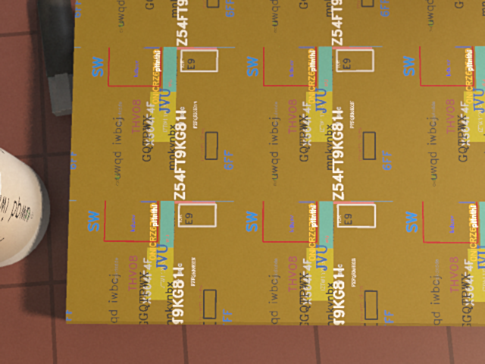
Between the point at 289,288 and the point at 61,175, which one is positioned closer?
the point at 289,288

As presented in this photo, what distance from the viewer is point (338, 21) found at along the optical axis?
0.37 metres

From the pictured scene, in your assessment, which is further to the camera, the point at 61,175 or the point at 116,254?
the point at 61,175

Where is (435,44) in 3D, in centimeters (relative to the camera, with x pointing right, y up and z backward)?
(7.2, 5.1, -36.7)

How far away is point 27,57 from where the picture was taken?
1.340 ft

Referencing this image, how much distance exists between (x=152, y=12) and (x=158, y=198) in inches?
2.78

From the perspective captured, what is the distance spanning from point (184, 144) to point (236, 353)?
0.09 m

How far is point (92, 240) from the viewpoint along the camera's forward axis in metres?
0.36

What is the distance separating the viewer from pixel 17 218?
353 mm

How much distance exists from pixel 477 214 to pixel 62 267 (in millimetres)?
164

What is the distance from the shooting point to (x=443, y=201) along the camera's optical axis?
1.178ft

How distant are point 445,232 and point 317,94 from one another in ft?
0.23

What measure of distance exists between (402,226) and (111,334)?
0.12 m

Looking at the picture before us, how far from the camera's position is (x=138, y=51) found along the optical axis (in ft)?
1.22

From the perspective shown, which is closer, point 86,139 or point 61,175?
point 86,139

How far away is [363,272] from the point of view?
35.6 centimetres

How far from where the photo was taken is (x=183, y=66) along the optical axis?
0.37 metres

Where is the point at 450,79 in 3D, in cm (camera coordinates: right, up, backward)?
(7.7, 3.8, -36.5)

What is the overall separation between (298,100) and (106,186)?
78mm

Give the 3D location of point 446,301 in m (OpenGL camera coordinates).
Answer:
(0.073, -0.043, -0.354)

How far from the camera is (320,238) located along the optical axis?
359 mm
